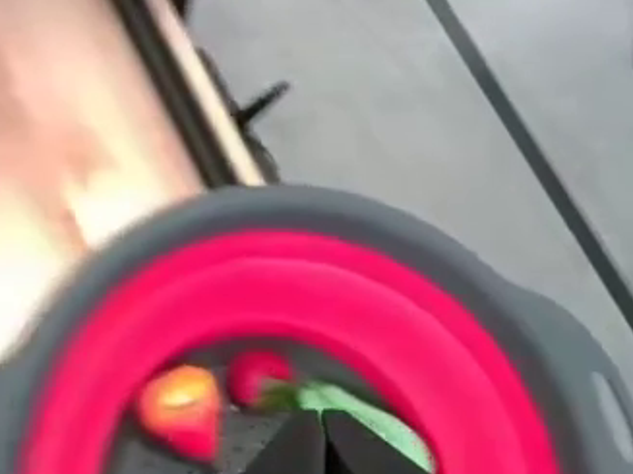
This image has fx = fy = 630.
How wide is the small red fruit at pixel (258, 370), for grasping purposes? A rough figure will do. 3cm.
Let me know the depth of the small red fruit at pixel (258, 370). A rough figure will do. 26cm.
